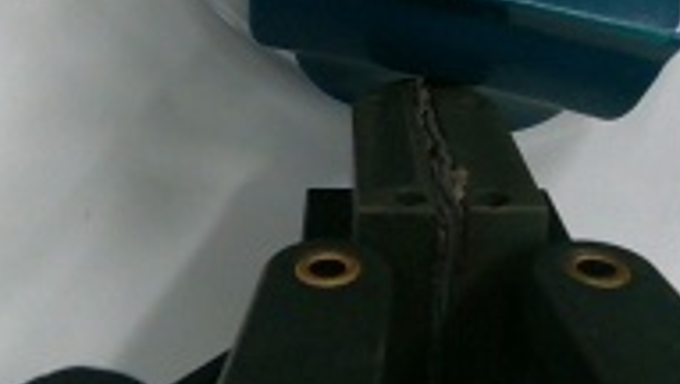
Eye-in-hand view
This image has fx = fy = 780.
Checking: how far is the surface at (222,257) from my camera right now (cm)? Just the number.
14.0
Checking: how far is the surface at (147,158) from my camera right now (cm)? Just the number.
14.5
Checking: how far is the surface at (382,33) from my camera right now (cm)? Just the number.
8.8
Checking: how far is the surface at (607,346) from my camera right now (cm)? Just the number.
6.3
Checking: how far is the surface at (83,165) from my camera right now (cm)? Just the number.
14.3
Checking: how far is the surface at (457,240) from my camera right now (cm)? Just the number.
7.6
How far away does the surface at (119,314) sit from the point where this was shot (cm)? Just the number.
13.5
